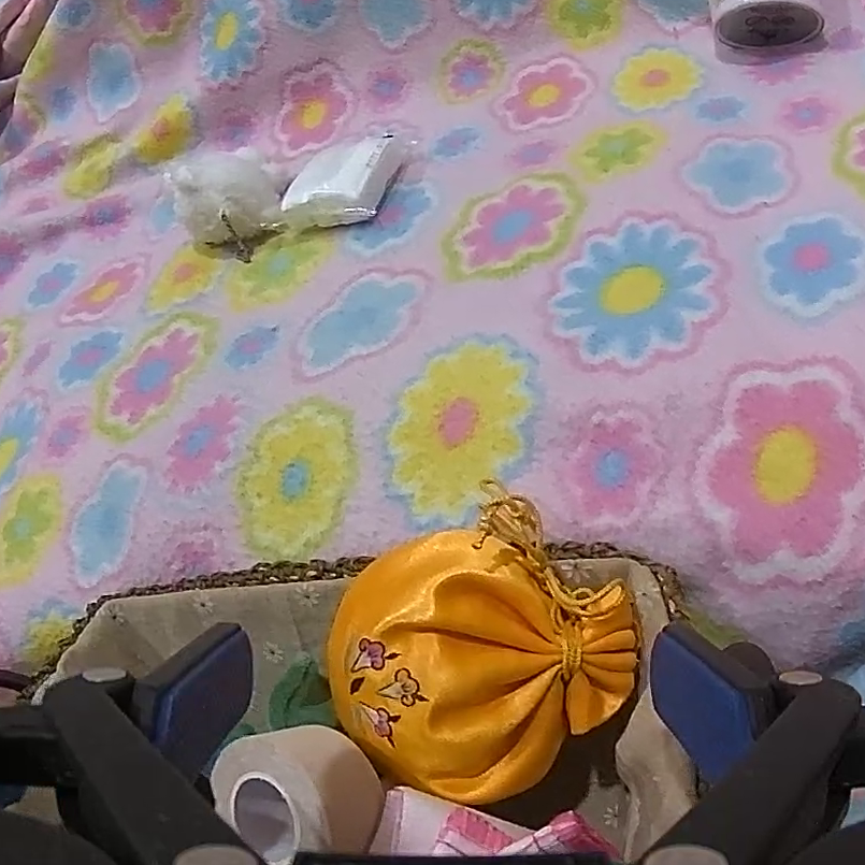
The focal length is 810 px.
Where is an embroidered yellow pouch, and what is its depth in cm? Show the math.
Position in the image: (467, 661)
Edge pixels: (366, 751), (560, 577)
Apparent span = √((560 − 366)² + (751 − 577)²) = 261 px
Actual span ≈ 7.6 cm
Distance = focal length × actual span / apparent span = 810 × 7.6 / 261 = 23.6 cm
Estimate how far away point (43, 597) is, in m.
0.327
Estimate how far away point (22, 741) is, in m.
0.079
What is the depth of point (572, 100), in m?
0.424
